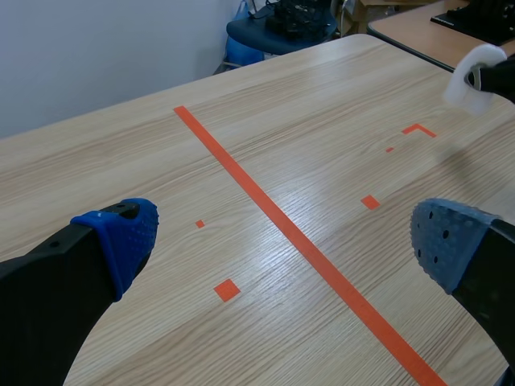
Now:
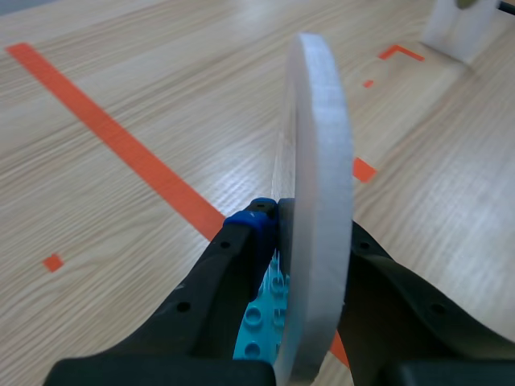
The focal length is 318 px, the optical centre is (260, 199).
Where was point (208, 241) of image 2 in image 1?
[275, 226]
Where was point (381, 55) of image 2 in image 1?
[404, 131]
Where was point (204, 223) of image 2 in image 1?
[275, 217]
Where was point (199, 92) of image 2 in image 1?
[279, 145]
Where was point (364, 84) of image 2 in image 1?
[387, 150]
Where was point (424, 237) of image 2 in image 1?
[400, 244]
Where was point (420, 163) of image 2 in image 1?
[411, 203]
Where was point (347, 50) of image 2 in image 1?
[380, 125]
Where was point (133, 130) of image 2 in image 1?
[240, 163]
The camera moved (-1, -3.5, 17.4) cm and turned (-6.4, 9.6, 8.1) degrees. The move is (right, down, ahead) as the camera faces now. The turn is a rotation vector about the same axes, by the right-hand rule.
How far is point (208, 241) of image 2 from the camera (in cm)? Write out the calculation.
In image 1: (275, 226)
Lens distortion: small
Corrected for the turn = (275, 226) rotated by (6.4, -9.6, -8.1) degrees = (223, 192)
Parallax in y = 192 − 241 = -49 px
Pixels from centre = 192 − 199 = -7 px
Depth = (focal length × move down − pixels from centre × move ahead) / parallax = (318 × (-3.5) − (-7) × 17.4) / (-49) = (-1113 − (-121.8)) / (-49) = -991.2 / (-49) = 20.2 cm
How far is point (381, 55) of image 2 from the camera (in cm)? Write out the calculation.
In image 1: (404, 131)
Lens distortion: small
Corrected for the turn = (404, 131) rotated by (6.4, -9.6, -8.1) degrees = (335, 82)
Parallax in x = 335 − 381 = -46 px
Pixels from centre = 335 − 260 = 75 px
Depth = (focal length × move right − pixels from centre × move ahead) / parallax = (318 × (-1) − 75 × 17.4) / (-46) = (-318 − 1305) / (-46) = -1623 / (-46) = 35.3 cm
